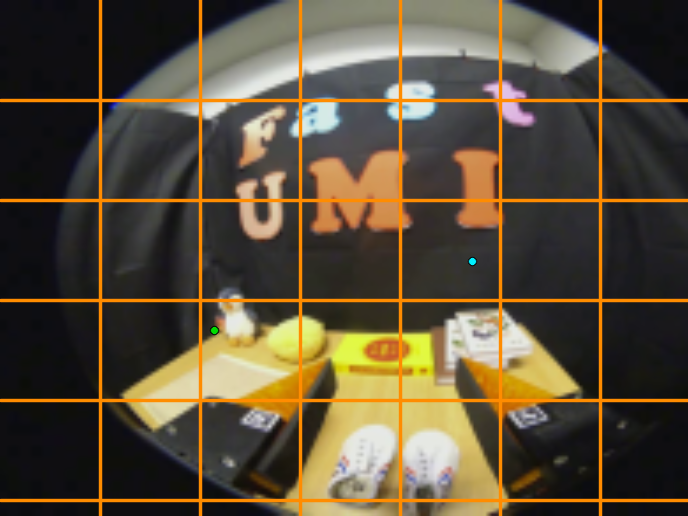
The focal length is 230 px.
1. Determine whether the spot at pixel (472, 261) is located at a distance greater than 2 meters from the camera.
no
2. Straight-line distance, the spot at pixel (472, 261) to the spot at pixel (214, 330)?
about 1.298 meters
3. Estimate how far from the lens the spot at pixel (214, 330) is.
about 1.100 meters
